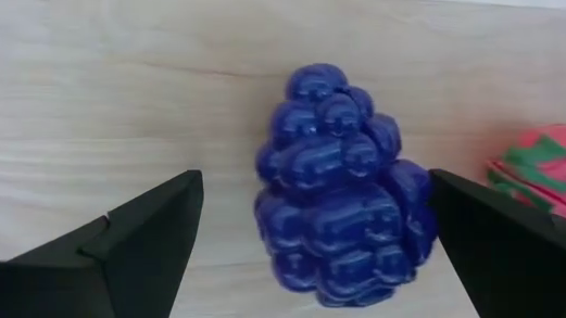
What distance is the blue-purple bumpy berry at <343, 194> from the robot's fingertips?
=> about 2.3 cm
